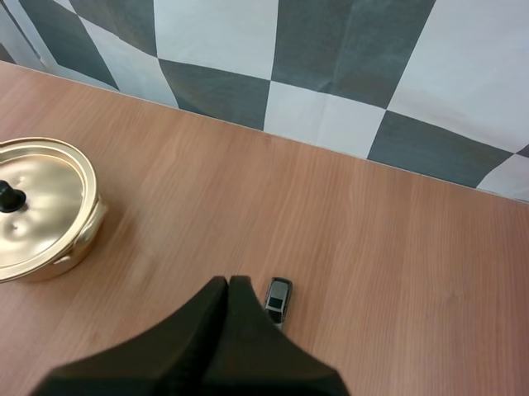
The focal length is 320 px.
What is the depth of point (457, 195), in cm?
44.1
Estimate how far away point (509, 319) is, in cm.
36.5
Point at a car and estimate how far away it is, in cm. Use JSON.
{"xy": [279, 290], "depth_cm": 35.1}
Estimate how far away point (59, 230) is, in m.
0.323
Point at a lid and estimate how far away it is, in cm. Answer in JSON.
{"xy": [48, 187], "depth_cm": 34.8}
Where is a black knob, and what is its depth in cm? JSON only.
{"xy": [11, 198], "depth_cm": 31.8}
